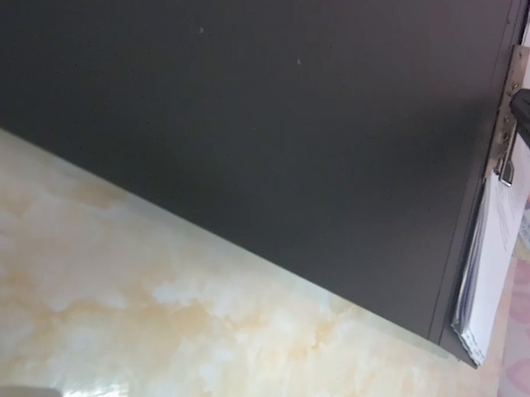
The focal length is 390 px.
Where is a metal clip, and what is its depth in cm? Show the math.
Position in the image: (503, 139)
Edges: (499, 178), (517, 45)
Size in pixels = √((517 − 499)² + (178 − 45)²) = 134 px
Real size ≈ 10.2 cm
Distance from the camera = focal length × real size / size in pixels = 390 × 10.2 / 134 = 29.7 cm
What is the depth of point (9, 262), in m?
0.085
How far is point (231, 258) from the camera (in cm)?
13.5
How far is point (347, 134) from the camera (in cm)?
16.5
